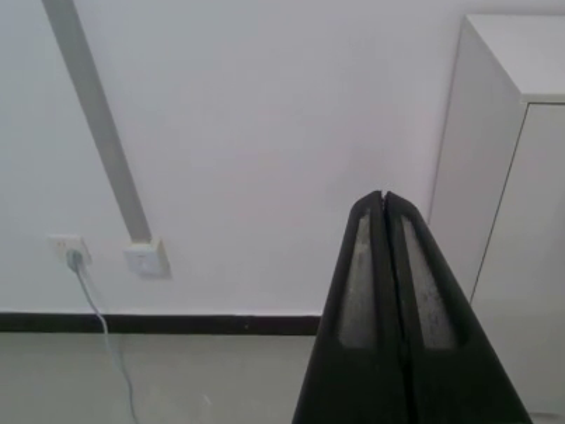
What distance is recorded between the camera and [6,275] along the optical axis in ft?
3.681

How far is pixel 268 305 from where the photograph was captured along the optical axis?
45.36 inches

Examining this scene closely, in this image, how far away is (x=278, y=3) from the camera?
73.9 centimetres

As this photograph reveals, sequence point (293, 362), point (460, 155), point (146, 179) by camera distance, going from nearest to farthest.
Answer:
point (460, 155) → point (146, 179) → point (293, 362)

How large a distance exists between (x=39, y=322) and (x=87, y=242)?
314 millimetres

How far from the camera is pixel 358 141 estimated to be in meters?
0.862

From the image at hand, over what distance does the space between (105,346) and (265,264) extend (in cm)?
48.0

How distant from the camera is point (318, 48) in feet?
2.535

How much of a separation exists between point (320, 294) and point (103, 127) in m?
0.572

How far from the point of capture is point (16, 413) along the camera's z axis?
43.33 inches

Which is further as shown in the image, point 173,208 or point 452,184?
point 173,208

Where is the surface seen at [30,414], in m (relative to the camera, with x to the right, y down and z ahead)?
(-0.572, 0.464, 1.096)

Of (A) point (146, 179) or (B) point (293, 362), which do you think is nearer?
(A) point (146, 179)

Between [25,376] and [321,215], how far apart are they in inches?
32.21

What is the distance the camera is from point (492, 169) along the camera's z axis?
57.9 centimetres

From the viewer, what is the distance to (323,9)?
29.11 inches

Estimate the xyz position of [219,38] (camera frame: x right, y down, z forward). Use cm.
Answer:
(-10.2, -28.4, 77.5)

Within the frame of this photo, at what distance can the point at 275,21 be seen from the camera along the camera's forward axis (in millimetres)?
755

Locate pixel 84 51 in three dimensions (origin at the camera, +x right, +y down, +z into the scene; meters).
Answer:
(-0.321, -0.263, 0.800)

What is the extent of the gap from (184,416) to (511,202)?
87.9 centimetres

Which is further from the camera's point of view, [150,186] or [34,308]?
[34,308]

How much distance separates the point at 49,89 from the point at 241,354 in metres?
0.722

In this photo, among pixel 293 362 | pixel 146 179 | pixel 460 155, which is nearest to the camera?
pixel 460 155
